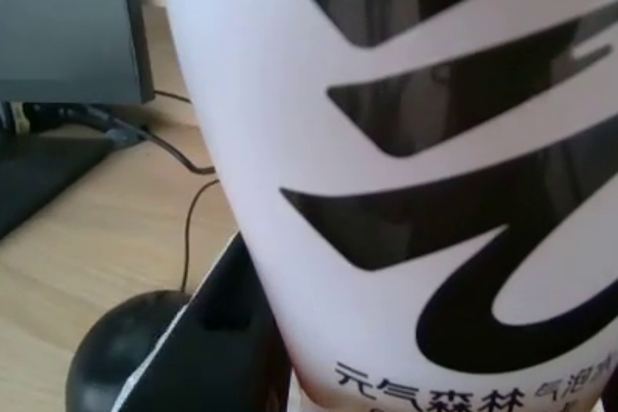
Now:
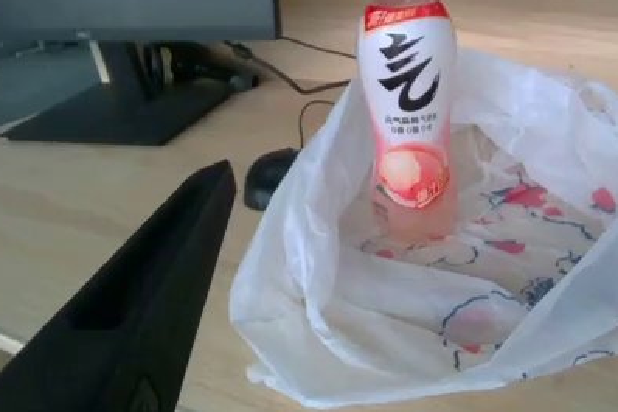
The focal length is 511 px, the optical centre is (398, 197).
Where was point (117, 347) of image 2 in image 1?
on the gripper
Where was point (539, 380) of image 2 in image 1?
out of view
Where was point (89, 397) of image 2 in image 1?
on the gripper
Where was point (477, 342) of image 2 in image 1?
out of view
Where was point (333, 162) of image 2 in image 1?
out of view
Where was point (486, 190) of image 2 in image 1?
hidden
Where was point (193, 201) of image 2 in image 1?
on the gripper
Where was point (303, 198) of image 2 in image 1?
out of view
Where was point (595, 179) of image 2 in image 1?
out of view
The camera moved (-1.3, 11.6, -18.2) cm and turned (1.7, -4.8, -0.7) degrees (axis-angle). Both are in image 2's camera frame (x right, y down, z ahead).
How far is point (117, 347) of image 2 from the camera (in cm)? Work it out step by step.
Match in image 1: it moves with the camera, so can't triangulate
Depth ~ 7.0 cm
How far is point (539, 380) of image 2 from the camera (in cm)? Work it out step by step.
Match in image 1: out of view, so can't triangulate
Depth ~ 28.5 cm
